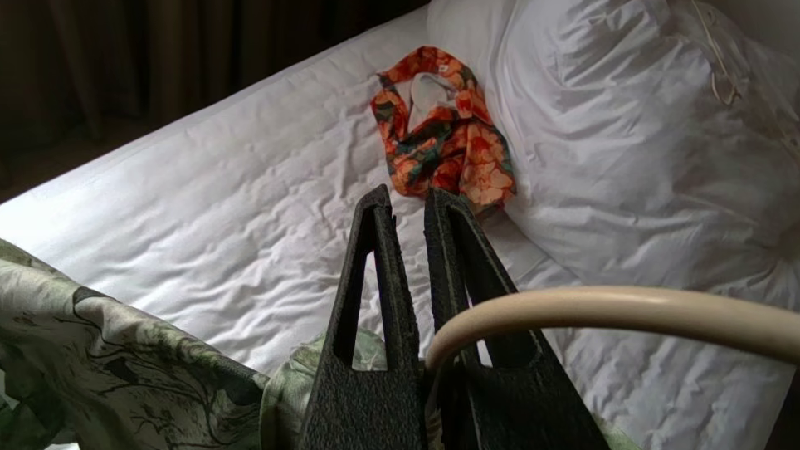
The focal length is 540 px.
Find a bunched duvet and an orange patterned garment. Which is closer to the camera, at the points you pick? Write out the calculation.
Bunched duvet: pixel (650, 124), depth ≈ 90.9 cm
Orange patterned garment: pixel (443, 129), depth ≈ 104.1 cm
Depths: 90.9 < 104.1
Answer: bunched duvet
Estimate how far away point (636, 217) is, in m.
0.938
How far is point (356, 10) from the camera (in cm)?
211.6
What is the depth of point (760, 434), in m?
0.939
